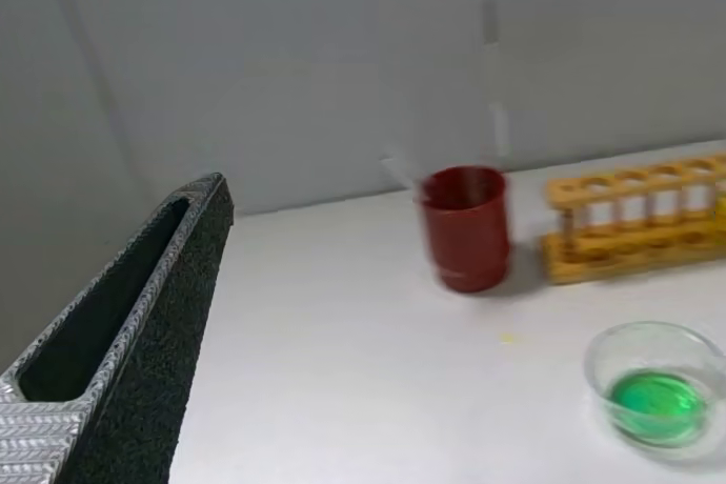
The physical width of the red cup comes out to 70 millimeters.
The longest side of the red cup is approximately 114 millimeters.
